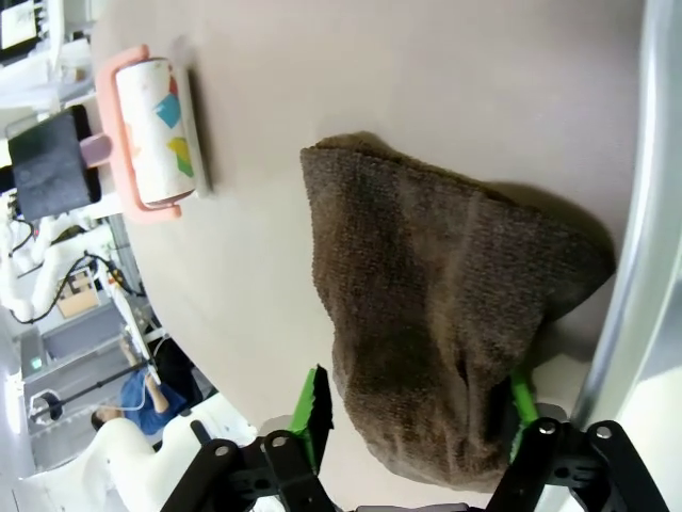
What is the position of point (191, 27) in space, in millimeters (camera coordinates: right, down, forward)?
(-104, -173, 230)

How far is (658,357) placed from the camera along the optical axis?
0.308ft

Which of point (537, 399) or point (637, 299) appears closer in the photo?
point (637, 299)

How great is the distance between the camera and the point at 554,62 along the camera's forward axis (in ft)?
0.30

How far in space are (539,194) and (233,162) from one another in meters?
0.20

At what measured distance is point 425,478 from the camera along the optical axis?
0.15 m

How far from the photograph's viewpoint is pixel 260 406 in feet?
1.38

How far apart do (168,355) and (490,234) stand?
7.326 feet

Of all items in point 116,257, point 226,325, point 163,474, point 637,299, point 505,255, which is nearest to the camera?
point 637,299

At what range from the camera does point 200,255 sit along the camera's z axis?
0.37m

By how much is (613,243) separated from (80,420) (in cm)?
468.9

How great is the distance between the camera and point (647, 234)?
2.76 inches

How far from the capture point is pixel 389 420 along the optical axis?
14.5cm

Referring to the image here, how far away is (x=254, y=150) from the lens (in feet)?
0.75

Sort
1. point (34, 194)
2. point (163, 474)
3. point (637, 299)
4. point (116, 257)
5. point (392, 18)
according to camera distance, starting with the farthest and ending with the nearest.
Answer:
point (116, 257) > point (163, 474) > point (34, 194) > point (392, 18) > point (637, 299)

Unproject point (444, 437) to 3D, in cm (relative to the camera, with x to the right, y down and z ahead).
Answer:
(4.1, 6.3, 13.2)

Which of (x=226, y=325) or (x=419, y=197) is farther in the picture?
(x=226, y=325)

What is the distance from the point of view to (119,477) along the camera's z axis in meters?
0.55

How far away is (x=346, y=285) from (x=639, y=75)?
123 millimetres

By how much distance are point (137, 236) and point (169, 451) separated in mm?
391

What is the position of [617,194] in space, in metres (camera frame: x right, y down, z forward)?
(0.083, -0.021, 0.092)

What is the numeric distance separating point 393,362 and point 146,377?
88.12 inches

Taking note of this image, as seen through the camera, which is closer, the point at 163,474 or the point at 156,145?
the point at 156,145
